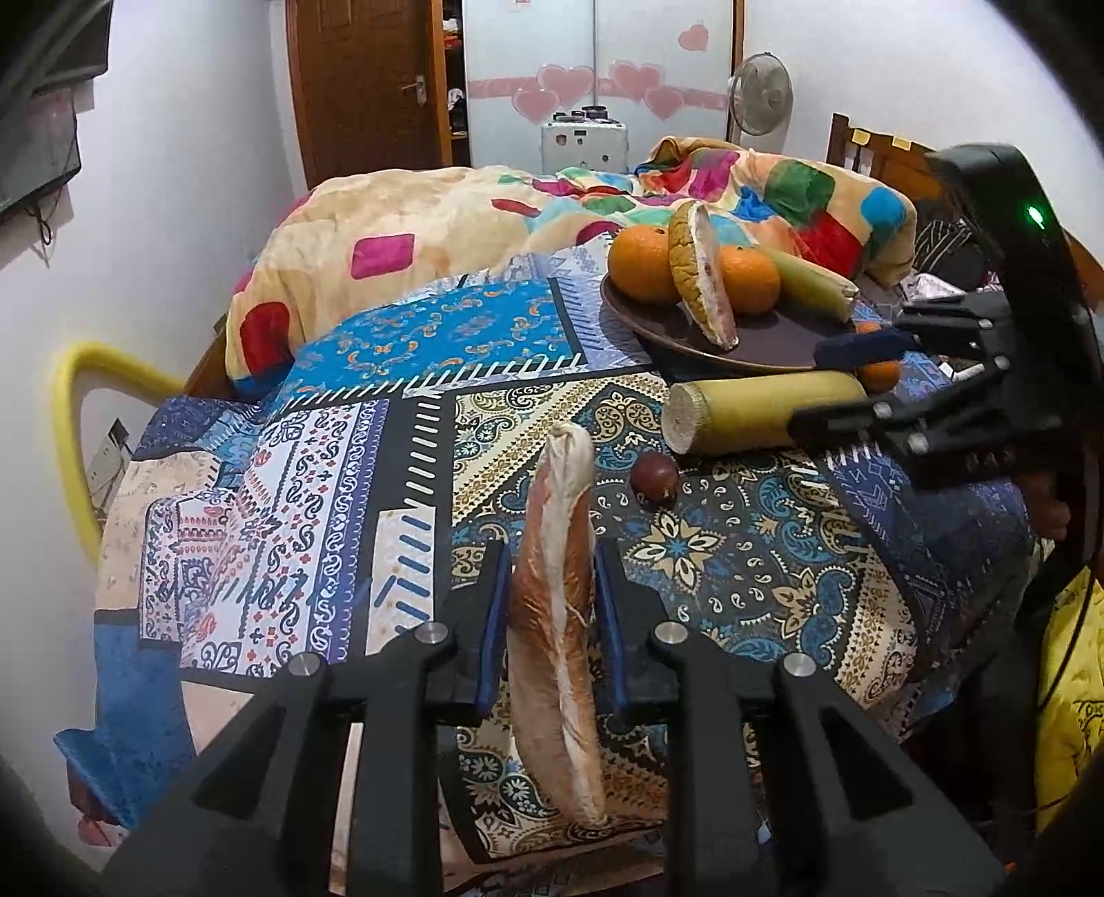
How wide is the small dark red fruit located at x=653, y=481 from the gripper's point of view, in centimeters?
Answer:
2.1cm
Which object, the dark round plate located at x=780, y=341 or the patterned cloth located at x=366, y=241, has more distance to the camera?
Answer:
The patterned cloth
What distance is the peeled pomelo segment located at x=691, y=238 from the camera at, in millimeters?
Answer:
226mm
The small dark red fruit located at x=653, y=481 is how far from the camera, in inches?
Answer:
6.6in
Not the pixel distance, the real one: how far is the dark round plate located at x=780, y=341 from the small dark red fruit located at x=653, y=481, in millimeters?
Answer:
170mm
